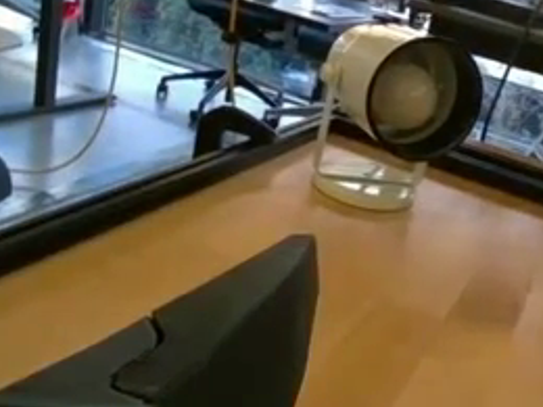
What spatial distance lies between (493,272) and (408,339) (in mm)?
146

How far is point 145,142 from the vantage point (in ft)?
10.646

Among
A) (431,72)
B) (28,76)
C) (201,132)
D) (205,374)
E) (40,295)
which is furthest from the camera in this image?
(28,76)

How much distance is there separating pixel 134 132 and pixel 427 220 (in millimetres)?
2857

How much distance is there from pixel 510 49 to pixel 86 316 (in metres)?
0.916

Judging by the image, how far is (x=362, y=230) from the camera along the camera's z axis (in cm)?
59.0

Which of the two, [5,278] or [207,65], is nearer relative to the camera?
[5,278]

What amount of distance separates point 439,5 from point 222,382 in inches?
46.79

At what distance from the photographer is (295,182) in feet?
2.182

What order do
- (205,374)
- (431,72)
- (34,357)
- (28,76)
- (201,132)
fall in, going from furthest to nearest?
(28,76), (201,132), (431,72), (34,357), (205,374)

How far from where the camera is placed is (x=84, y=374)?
6.9 centimetres

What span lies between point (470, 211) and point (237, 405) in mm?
629

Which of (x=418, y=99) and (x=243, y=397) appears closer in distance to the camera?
(x=243, y=397)

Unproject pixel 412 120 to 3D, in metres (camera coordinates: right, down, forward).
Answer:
(0.127, -0.075, 0.595)

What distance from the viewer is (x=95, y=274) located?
18.38 inches

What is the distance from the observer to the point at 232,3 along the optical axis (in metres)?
2.379

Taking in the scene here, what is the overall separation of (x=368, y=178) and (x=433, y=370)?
0.274 meters

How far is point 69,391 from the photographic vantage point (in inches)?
2.59

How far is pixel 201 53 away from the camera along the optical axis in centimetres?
384.7

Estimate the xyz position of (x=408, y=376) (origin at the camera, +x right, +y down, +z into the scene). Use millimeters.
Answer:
(84, 105, 413)

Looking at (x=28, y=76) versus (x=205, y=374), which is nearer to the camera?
(x=205, y=374)

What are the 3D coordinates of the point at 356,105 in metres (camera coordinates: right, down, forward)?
(0.075, -0.087, 0.593)

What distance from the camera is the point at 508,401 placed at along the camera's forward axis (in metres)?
0.401
